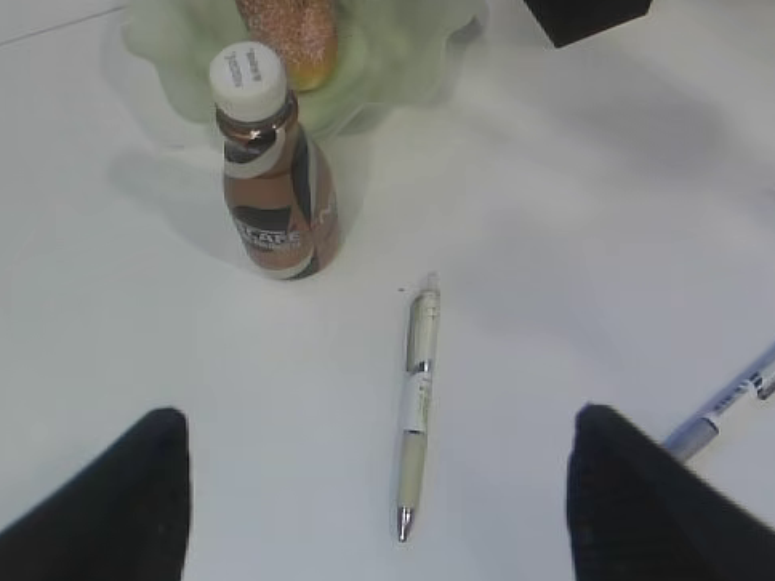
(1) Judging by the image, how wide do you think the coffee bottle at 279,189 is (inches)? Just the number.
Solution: 1.8
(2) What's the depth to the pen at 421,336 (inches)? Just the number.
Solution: 17.3
